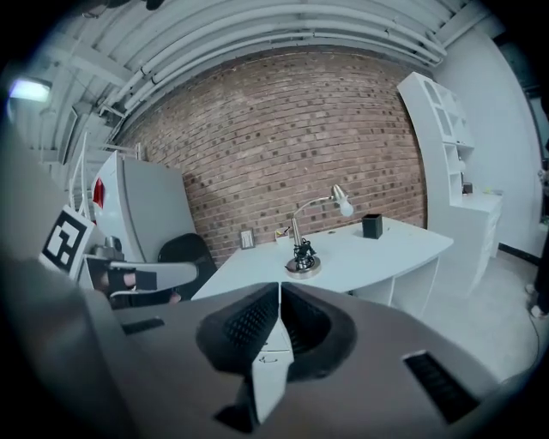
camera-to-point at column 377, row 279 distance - 0.351 m.
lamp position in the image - column 304, row 243
